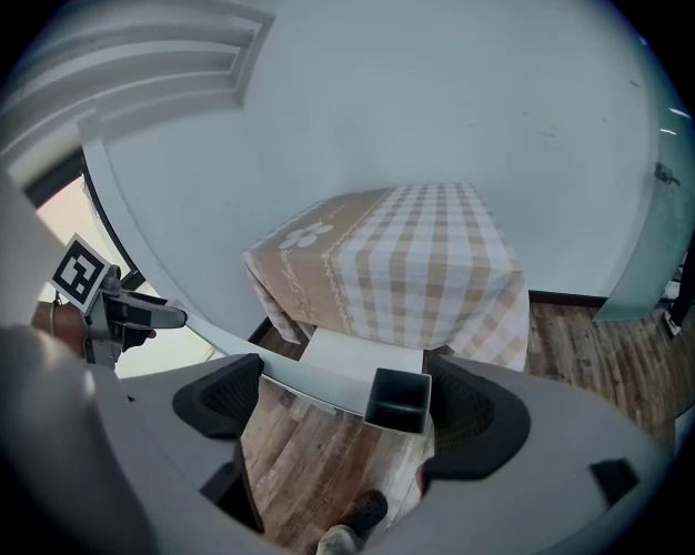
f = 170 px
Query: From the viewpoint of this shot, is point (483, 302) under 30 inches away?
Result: Yes.
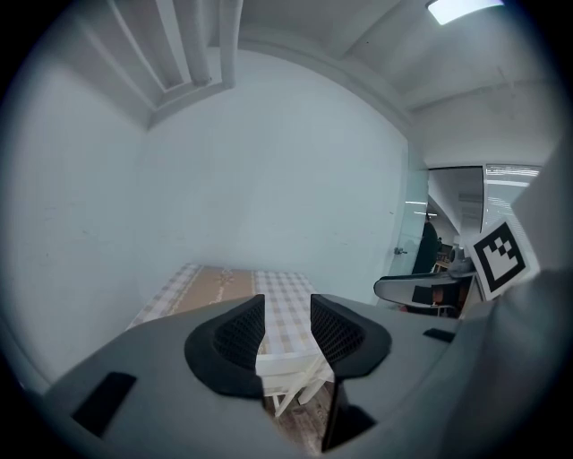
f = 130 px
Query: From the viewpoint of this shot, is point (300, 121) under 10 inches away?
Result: No.
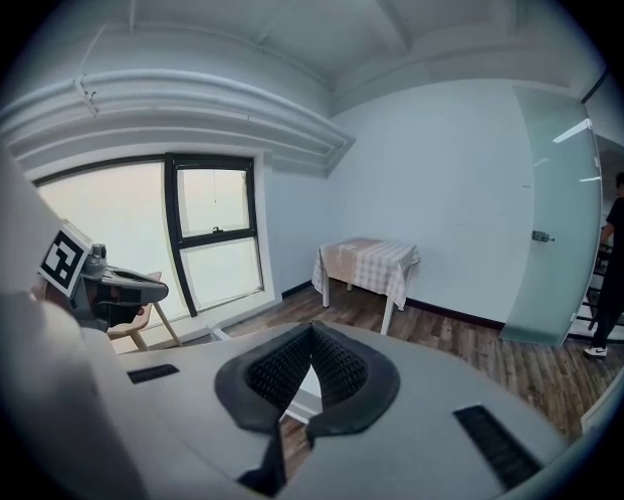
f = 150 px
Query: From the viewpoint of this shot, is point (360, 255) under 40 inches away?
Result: No.
